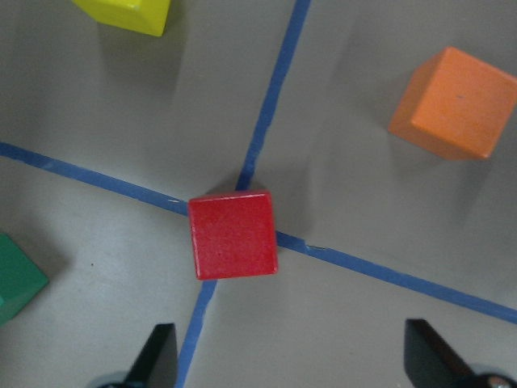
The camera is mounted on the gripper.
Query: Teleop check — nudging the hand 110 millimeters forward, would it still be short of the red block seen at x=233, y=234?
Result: No.
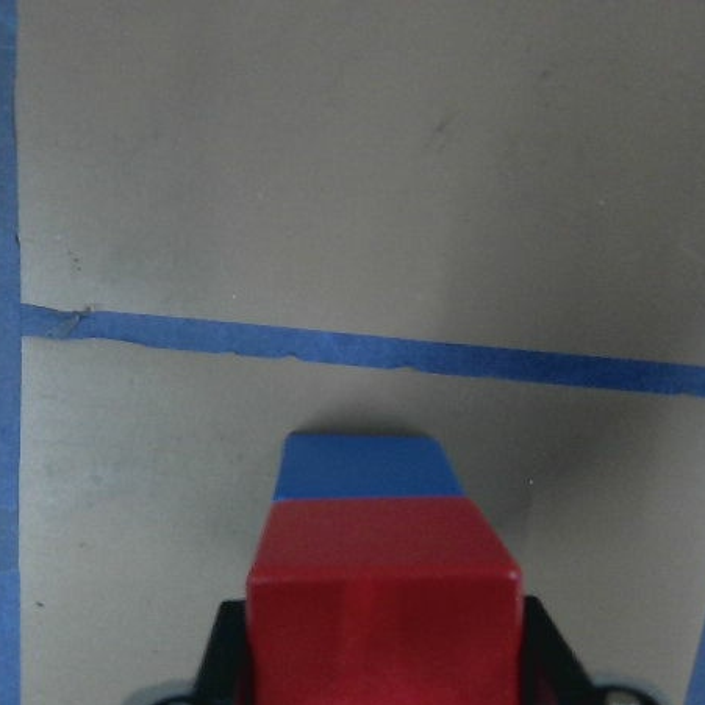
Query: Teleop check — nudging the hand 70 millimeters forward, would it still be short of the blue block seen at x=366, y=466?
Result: No.
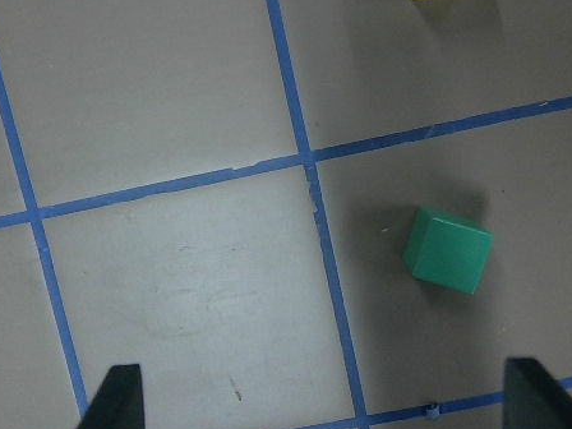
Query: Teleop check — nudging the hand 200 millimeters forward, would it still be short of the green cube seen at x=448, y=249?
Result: Yes.
